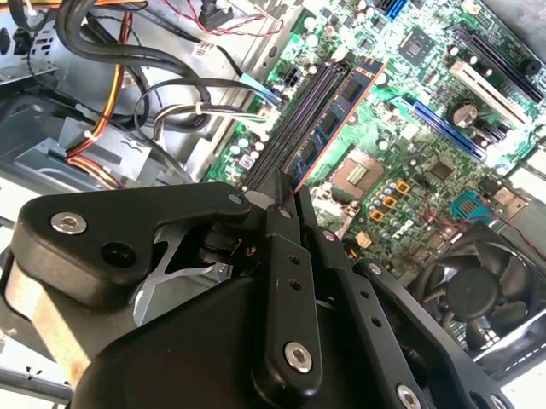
(1) I'm trying to figure out if pixel (359, 333) or pixel (163, 174) is closer to the camera. Which?
Solution: pixel (359, 333)
(2) 370 millimetres — is pixel (119, 25) closer than that to the camera?
Solution: Yep.
(3) Locate the green motherboard with one point. Don't guess: give missing if it isn't shown.
Solution: (409, 145)
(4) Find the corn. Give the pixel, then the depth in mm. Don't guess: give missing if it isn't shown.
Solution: missing
